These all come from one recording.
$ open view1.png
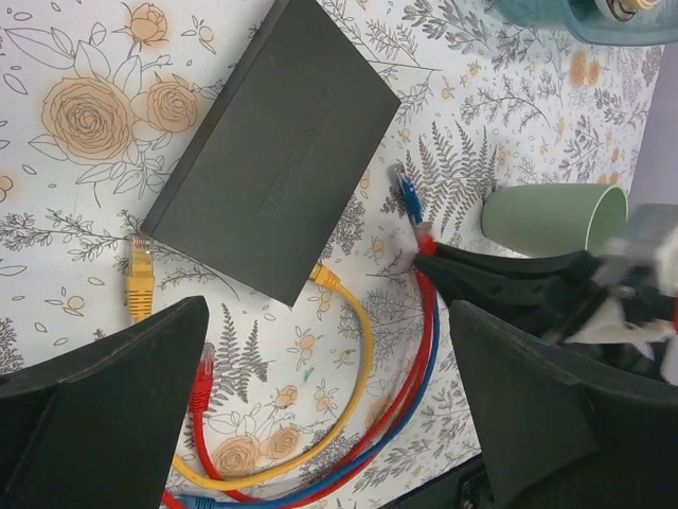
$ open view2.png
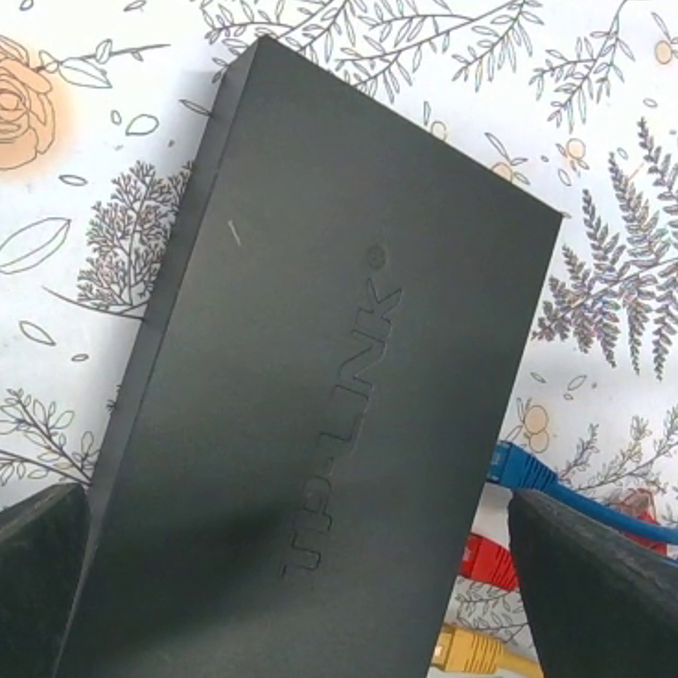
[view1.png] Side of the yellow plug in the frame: left.
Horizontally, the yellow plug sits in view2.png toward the right.
